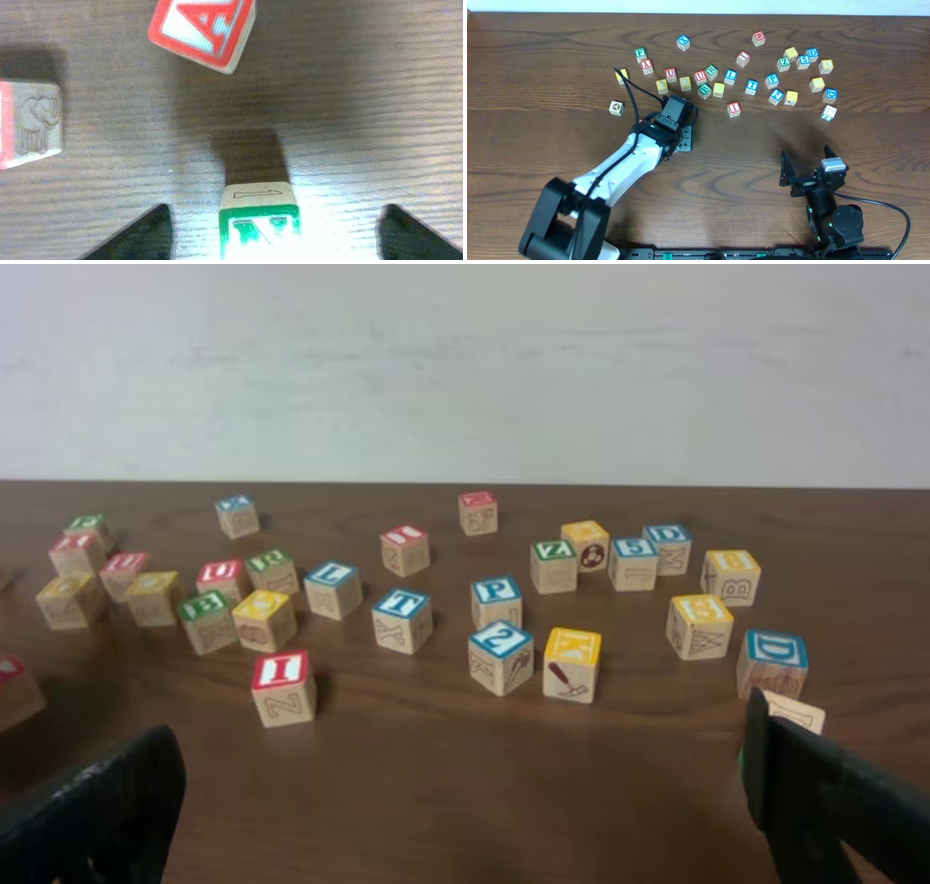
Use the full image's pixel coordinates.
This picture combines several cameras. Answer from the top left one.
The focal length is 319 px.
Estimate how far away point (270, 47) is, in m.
0.142
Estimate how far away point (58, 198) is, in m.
0.139
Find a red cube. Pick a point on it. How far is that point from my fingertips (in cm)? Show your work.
Where the fingertips would meet: at (270, 223), depth ≈ 9.5 cm
Red cube: at (3, 125), depth ≈ 10.8 cm
Ahead = object depth − fingertip depth = 10.8 − 9.5 = 1.3 cm
Right of the fingertips ≈ -9.2 cm
Down from the fingertips ≈ -2.9 cm
Straight-line distance = √(ahead² + right² + down²) = √(1.3² + (-9.2)² + (-2.9)²) = 9.7 cm
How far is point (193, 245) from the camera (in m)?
0.144
